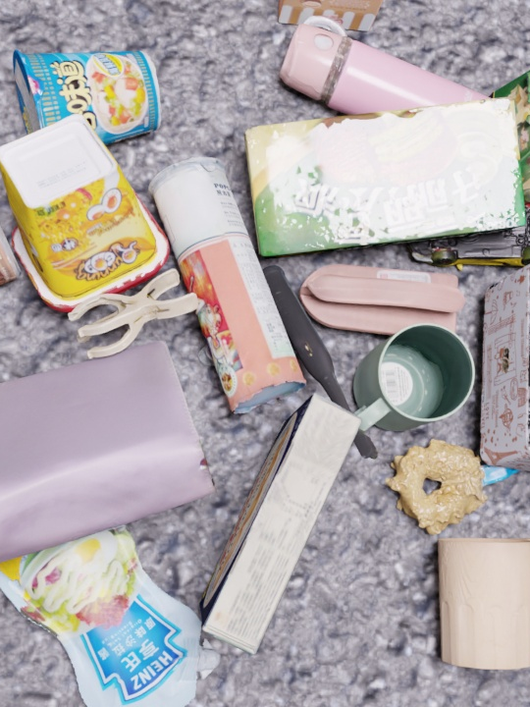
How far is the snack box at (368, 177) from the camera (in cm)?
80.5
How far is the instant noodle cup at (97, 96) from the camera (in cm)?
78.9
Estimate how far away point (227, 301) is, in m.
0.743
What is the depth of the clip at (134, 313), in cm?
73.3
